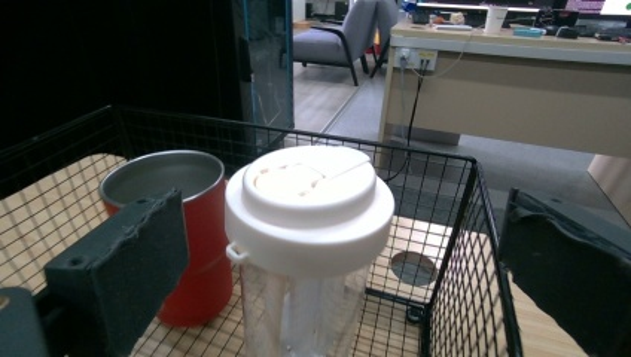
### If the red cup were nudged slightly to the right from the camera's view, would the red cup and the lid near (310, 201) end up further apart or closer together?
closer together

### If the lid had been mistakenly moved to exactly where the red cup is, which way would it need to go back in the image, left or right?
right

